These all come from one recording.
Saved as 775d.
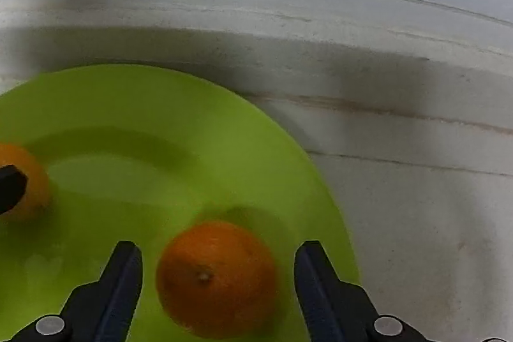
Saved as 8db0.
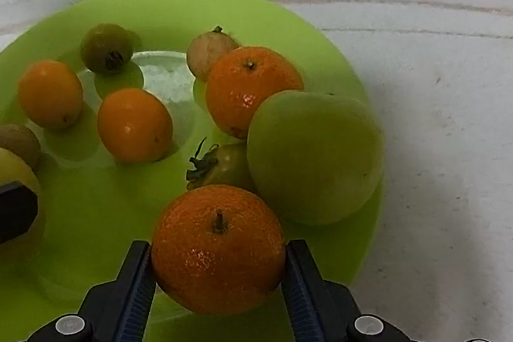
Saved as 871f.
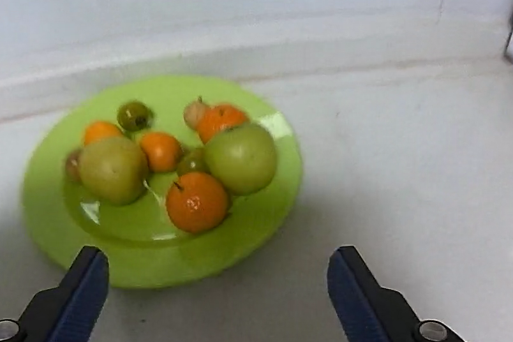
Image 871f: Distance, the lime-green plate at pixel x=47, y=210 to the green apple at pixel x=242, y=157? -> 0.149 m.
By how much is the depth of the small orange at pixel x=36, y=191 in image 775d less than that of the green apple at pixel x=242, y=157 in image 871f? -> 0.103 m.
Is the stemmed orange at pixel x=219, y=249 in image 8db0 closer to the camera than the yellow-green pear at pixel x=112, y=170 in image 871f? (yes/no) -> Yes.
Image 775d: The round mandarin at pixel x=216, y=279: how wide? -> 0.036 m.
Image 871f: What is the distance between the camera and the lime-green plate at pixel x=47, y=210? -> 0.272 m.
